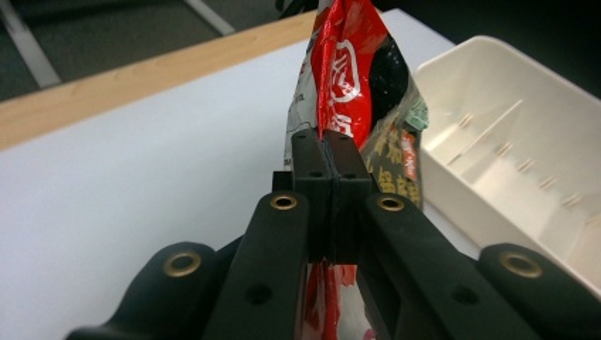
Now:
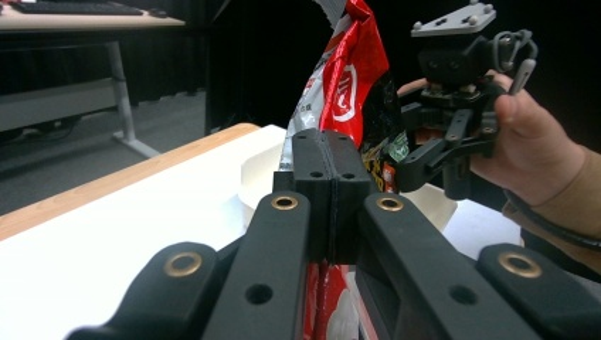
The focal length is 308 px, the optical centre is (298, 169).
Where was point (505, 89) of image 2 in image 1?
out of view
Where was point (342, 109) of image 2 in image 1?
moved
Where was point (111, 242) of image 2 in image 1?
[213, 151]
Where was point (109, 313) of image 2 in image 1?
hidden
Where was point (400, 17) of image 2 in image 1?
out of view
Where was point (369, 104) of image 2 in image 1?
moved
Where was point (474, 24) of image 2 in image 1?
out of view
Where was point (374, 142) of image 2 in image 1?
moved
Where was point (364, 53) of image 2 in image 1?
moved
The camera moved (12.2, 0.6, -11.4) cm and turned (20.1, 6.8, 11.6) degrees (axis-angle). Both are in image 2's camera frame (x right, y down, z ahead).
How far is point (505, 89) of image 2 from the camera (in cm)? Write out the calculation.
In image 1: out of view, so can't triangulate
Estimated depth ≈ 24.7 cm
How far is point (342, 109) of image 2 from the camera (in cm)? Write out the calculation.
In image 1: it moved, so can't triangulate
Estimated depth ≈ 13.6 cm
